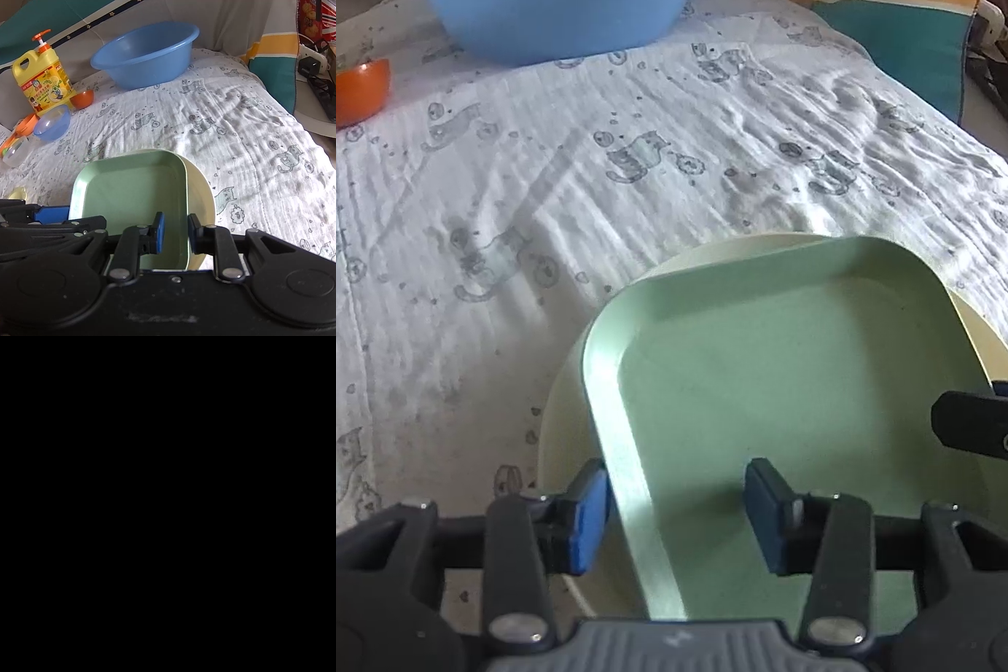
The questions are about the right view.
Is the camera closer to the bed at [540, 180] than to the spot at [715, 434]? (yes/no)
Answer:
no
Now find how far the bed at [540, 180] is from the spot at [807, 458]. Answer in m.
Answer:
0.205
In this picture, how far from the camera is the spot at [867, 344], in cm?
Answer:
18.7
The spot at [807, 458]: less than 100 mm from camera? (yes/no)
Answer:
no
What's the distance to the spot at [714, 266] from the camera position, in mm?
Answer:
184
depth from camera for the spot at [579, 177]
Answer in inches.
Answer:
11.1
